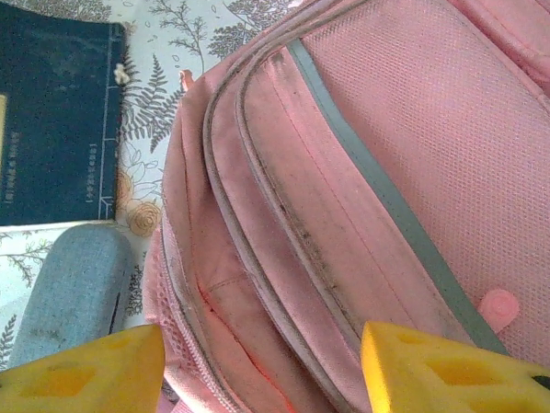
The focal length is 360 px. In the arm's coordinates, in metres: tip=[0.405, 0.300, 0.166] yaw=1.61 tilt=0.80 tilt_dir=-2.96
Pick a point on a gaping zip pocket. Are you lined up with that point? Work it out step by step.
Gaping zip pocket: at (236, 305)
Where the gripper would land if it went straight down: (287, 339)
Gap right in the image ~ -0.025 m
Gap up in the image ~ 0.016 m
Image right, in the arm's axes = (cos(yaw), sin(yaw)) = (cos(1.61), sin(1.61)) = (-0.039, 0.999)
Image up, in the arm's axes = (-sin(yaw), cos(yaw)) = (-0.999, -0.039)
Move = gap right * image right + gap up * image up = -0.025 * (-0.039, 0.999) + 0.016 * (-0.999, -0.039) = (-0.015, -0.026) m
Target = tip + move = (0.405, 0.300) + (-0.015, -0.026) = (0.390, 0.274) m
Length of the move = sqrt((-0.015)**2 + (-0.026)**2) = 0.030 m
Lined up (within 0.02 m)? 0.030 >= 0.02, so no
